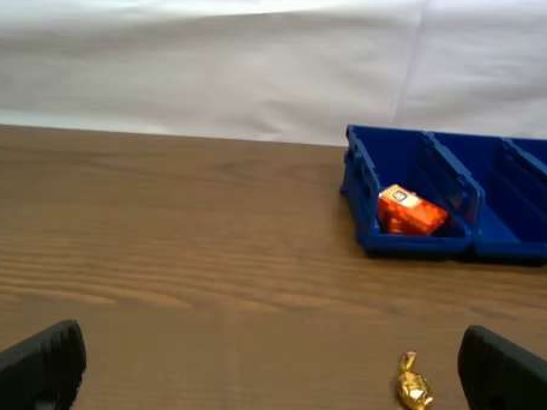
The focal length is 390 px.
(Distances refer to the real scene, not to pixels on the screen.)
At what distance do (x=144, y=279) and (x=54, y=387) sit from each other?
25.8 cm

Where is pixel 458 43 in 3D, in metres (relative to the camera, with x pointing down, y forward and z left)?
(-0.217, 0.526, -0.249)

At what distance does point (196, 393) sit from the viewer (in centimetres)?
25.5

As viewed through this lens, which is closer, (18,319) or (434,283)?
(18,319)

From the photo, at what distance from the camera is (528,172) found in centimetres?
42.5

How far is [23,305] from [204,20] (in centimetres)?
39.5

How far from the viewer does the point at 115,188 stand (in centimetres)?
45.8

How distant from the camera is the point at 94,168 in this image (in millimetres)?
493

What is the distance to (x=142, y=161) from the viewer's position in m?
0.520

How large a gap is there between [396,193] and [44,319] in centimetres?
33.7

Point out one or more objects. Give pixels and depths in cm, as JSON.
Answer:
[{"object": "orange candy", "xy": [410, 211], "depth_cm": 38.7}, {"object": "blue three-compartment tray", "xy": [512, 246], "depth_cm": 37.4}]

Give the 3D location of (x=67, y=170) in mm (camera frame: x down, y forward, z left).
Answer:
(-43, 484, 260)

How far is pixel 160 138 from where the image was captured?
1.928 feet

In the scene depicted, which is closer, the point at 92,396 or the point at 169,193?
the point at 92,396

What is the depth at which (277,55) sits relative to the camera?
1.734ft

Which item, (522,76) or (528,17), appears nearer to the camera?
(528,17)

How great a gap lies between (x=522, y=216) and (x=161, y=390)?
1.322ft

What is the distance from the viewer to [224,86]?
1.809 feet
